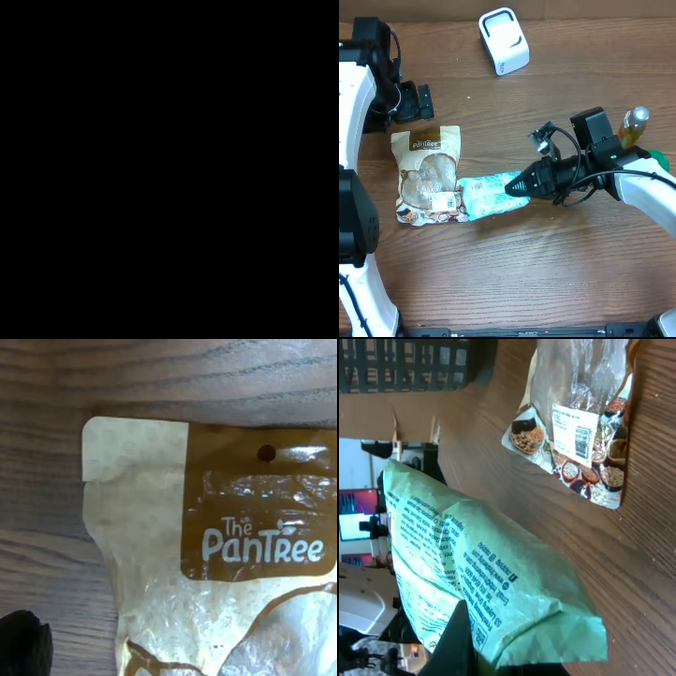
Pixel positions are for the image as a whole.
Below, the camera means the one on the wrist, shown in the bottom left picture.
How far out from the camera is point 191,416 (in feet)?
0.602

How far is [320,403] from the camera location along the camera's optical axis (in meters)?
0.177

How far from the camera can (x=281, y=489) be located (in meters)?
0.168

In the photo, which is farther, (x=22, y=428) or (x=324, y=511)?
(x=22, y=428)

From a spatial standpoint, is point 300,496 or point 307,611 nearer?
point 300,496

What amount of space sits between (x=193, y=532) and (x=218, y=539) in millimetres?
10

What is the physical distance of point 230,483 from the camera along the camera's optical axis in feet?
0.556

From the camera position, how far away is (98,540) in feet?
0.616

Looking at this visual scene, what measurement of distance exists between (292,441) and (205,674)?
0.370 feet

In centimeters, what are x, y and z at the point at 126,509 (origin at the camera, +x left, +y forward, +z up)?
(1.7, 17.8, -0.1)

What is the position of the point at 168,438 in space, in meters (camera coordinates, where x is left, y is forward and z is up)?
(-0.001, 0.175, 0.029)

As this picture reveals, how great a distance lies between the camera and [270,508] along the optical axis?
169mm

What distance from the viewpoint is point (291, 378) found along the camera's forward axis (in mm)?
174

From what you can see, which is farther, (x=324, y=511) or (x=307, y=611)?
(x=307, y=611)

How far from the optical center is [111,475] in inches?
7.07

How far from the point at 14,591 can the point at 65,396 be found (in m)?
0.102

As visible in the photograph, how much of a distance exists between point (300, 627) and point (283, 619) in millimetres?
12
